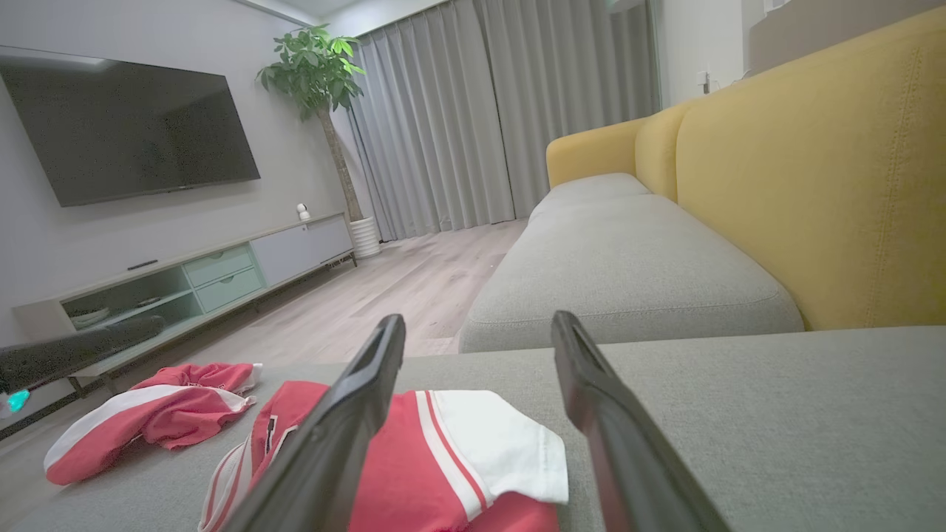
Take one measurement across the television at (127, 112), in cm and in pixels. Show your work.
Real span ≈ 73.4 cm
Edge pixels: (120, 61), (140, 194)
Apparent span = √((140 − 120)² + (194 − 61)²) = 134 px
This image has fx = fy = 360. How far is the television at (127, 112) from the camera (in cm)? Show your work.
Distance from the camera = focal length × real span ÷ apparent span = 360 × 73.4 ÷ 134 = 197.2 cm
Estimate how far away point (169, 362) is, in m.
1.92
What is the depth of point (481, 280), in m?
2.05
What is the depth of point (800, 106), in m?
0.55
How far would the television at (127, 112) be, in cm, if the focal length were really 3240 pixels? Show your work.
Distance from the camera = focal length × real span ÷ apparent span = 3240 × 73.4 ÷ 134 = 1774.7 cm
